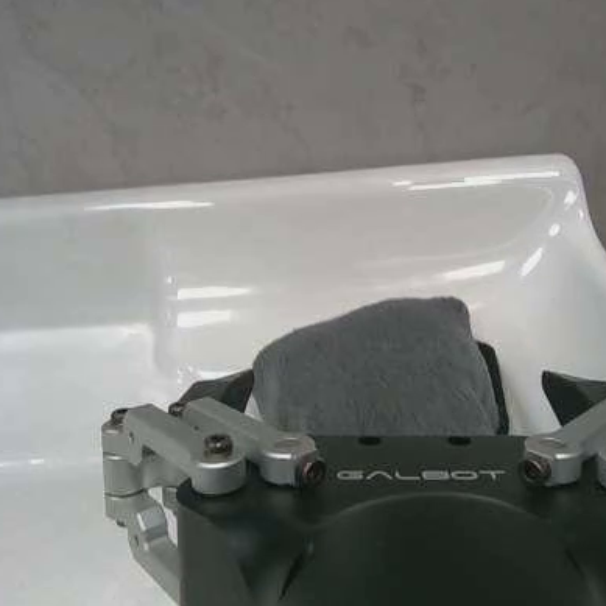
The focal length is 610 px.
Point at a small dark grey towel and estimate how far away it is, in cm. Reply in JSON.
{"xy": [396, 366], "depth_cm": 21.8}
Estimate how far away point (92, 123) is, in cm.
30.7
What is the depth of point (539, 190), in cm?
30.8
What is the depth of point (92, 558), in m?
0.23
